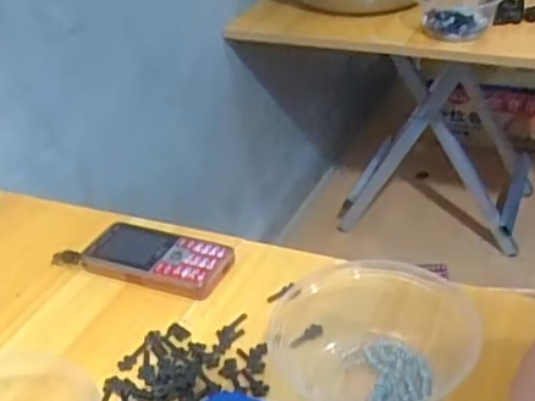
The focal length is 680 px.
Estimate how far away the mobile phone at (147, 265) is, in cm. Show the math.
Edges: (91, 242), (224, 275)
Actual span parallel to the image plane ≈ 12.1 cm
Span in the image = √((224 - 91)² + (275 - 242)²) = 137 px
Distance from the camera = focal length · actual span / span in the image = 680 · 12.1 / 137 = 60.1 cm
